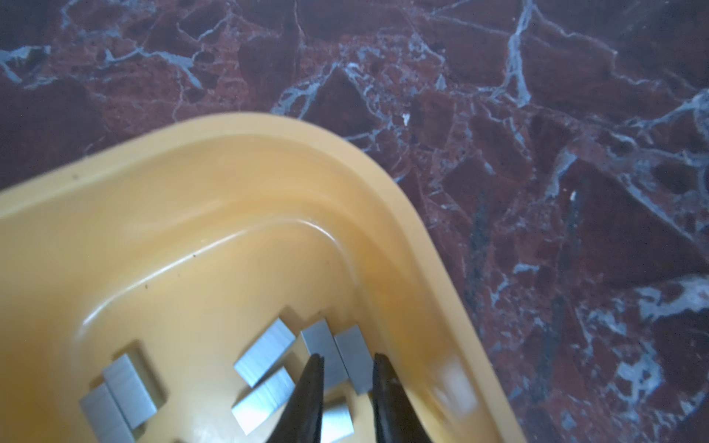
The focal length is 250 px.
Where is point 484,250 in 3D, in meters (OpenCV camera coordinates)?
(0.074, 0.014, 0.133)

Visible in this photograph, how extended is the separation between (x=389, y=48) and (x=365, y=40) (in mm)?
14

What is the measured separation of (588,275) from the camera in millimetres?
136

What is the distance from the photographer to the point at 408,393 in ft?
0.383

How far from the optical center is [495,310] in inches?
5.13

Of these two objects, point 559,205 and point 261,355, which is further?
point 559,205

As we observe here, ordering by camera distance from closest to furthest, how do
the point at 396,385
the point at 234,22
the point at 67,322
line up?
the point at 396,385
the point at 67,322
the point at 234,22

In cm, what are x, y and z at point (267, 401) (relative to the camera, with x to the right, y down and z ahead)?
(-3.4, 7.3, 10.9)

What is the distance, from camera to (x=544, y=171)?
141mm

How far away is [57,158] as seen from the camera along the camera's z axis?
123 mm

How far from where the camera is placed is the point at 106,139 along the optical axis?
0.413 ft

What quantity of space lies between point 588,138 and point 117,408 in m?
0.269

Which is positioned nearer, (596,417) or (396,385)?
(396,385)

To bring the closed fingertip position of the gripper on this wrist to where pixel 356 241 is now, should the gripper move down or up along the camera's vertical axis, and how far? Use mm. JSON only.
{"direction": "up", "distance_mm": 42}

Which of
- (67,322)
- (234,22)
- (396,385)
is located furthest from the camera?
(234,22)

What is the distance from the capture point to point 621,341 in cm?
13.3

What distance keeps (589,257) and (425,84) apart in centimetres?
12.8

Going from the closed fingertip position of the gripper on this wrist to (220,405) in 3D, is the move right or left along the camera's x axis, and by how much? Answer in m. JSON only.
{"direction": "left", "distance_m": 0.055}

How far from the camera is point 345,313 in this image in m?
0.120

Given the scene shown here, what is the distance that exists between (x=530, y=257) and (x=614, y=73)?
0.398ft

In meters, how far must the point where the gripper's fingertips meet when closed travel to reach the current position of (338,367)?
0.022

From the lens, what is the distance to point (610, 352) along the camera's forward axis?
13.2cm

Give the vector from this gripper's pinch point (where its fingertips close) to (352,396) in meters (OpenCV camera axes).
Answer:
(0.004, 0.025, 0.022)

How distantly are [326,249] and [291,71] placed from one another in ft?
0.305

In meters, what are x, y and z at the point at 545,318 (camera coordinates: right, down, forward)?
(0.106, 0.047, 0.132)

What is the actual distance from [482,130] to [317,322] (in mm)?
131

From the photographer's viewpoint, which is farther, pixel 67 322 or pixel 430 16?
pixel 430 16
